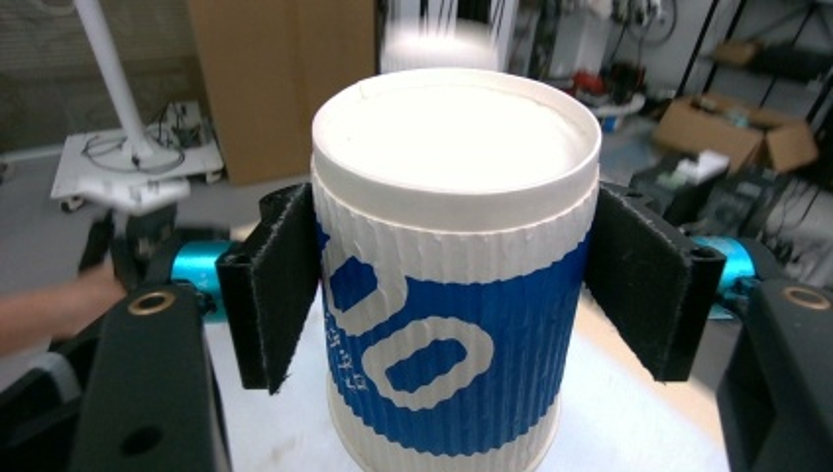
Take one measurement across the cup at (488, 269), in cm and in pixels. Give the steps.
True size ≈ 5.4 cm
Endpoints: (323, 269), (582, 269)
Size in pixels = 582 − 323 = 259 px
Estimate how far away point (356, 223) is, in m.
0.077
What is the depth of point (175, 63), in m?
2.275
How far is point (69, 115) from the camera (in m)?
2.181
